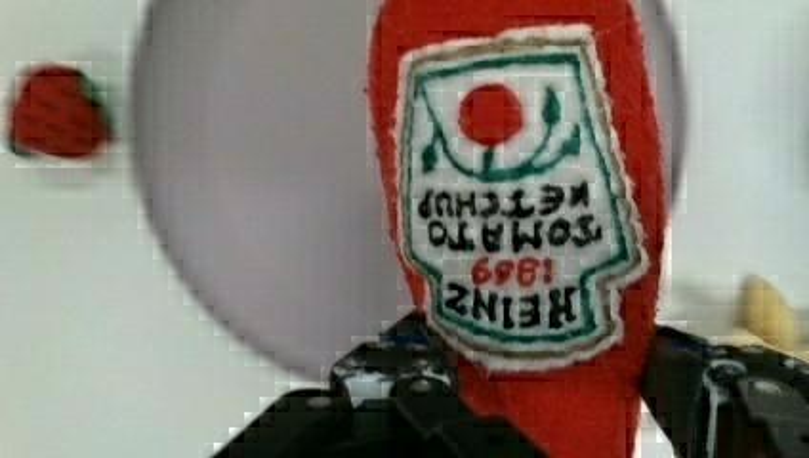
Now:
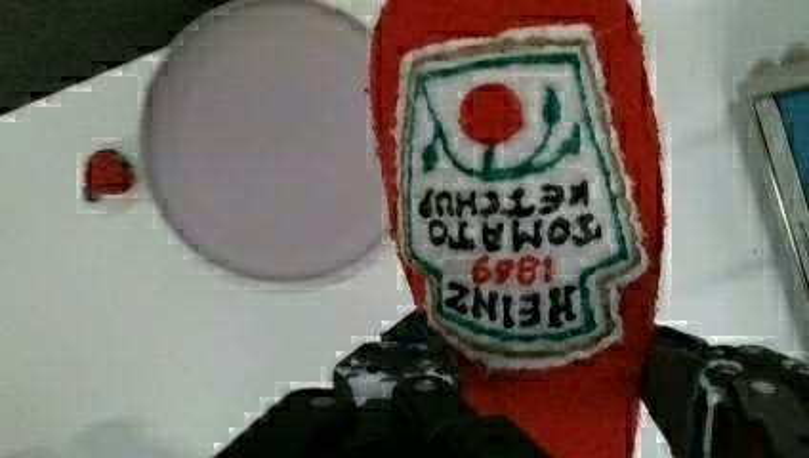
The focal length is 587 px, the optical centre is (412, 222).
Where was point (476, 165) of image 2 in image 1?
moved
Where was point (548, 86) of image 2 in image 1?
moved
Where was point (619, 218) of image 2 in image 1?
moved
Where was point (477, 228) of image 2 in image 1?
moved
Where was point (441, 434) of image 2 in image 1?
on the gripper
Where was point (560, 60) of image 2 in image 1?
moved
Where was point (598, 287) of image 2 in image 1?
moved
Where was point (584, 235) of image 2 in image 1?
moved
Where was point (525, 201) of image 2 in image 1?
moved
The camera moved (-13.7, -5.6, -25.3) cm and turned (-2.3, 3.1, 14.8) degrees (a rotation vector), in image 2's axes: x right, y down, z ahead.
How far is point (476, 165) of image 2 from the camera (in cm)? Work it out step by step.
Match in image 1: it moved, so can't triangulate
Depth by eye ~ 13.8 cm
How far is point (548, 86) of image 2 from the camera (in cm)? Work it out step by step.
Match in image 1: it moved, so can't triangulate
Depth by eye ~ 13.6 cm
